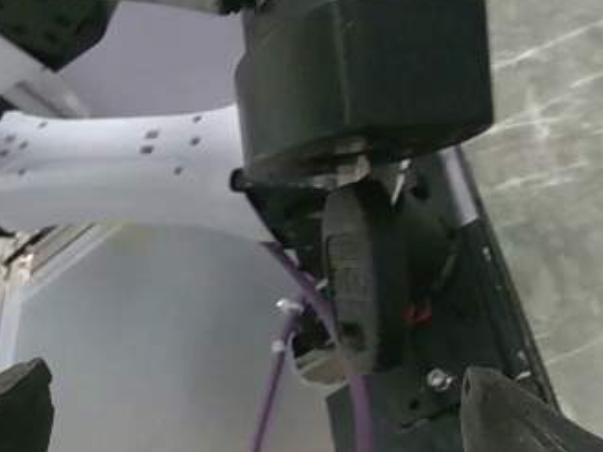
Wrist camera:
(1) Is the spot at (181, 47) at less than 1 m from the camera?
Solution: yes
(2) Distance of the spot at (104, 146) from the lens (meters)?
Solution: About 0.45 m.
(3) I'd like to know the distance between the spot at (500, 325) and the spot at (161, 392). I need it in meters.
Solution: They're about 0.29 m apart.
